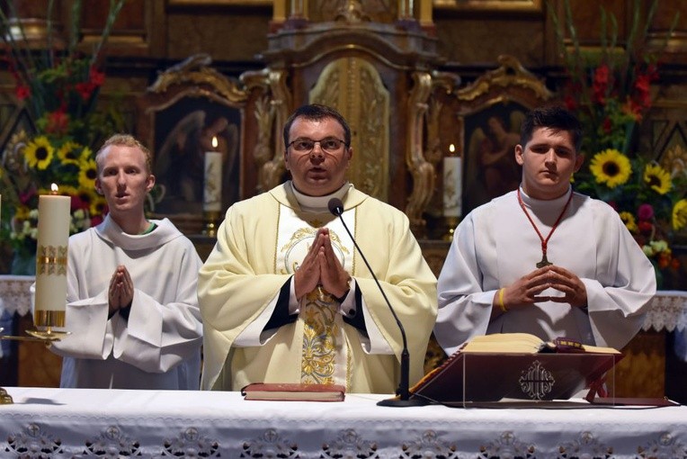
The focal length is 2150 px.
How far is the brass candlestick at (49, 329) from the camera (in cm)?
635.5
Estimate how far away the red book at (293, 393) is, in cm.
674.0
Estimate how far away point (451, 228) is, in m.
13.32
